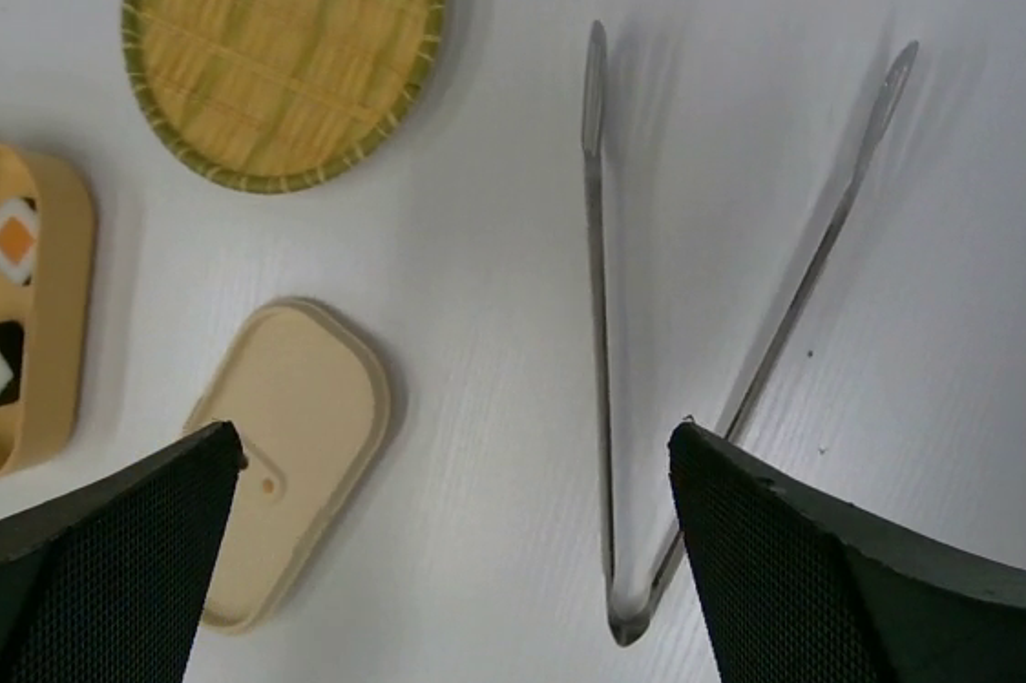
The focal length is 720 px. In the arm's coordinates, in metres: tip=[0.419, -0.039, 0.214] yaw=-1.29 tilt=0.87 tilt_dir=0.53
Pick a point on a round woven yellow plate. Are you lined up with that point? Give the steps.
Round woven yellow plate: at (285, 33)
Where the gripper would land if lowered straight down: (568, 367)
Offset right in the picture ≈ -0.143 m
Offset up in the picture ≈ 0.165 m
Picture right, in the arm's axes = (cos(yaw), sin(yaw)) = (cos(-1.29), sin(-1.29)) = (0.277, -0.961)
Picture up, in the arm's axes = (-sin(yaw), cos(yaw)) = (0.961, 0.277)
Move = offset right × picture right + offset up × picture up = -0.143 × (0.277, -0.961) + 0.165 × (0.961, 0.277) = (0.119, 0.183) m
New position = tip + move = (0.419, -0.039) + (0.119, 0.183) = (0.538, 0.144) m
Length of the move = √(0.119² + 0.183²) = 0.218 m
Lined up (within 0.02 m)? 0.218 ≥ 0.02, so no
